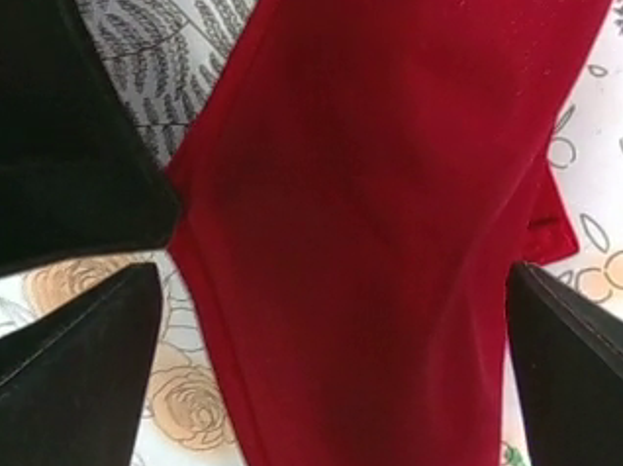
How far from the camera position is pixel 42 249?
0.509 feet

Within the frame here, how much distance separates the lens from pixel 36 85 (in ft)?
0.449

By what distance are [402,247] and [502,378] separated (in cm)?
4.1

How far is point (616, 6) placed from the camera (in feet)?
0.506

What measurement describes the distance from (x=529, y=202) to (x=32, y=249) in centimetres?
10.5

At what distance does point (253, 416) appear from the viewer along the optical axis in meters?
0.202

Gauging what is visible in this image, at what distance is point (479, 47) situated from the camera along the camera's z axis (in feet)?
0.517

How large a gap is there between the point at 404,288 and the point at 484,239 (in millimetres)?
21

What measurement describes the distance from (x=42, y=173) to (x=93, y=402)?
53 millimetres

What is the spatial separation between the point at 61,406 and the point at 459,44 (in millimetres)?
105

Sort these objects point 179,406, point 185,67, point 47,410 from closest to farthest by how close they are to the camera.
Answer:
point 47,410 → point 185,67 → point 179,406

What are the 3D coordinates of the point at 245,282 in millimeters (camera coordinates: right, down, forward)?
(-16, 12, 191)

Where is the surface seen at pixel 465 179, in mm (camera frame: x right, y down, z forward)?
(33, -12, 165)

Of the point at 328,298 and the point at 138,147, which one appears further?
the point at 328,298

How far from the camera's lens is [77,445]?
108mm

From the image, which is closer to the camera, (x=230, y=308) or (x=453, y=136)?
(x=453, y=136)

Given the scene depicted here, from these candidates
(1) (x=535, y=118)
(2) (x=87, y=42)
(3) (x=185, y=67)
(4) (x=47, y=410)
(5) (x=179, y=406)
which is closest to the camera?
(4) (x=47, y=410)

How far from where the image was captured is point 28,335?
0.352 ft

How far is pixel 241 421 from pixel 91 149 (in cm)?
8.8

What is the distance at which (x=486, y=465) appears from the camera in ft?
0.613

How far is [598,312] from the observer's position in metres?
0.115

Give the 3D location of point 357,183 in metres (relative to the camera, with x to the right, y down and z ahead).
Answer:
(0.011, -0.012, 0.175)

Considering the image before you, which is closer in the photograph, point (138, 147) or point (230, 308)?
point (138, 147)
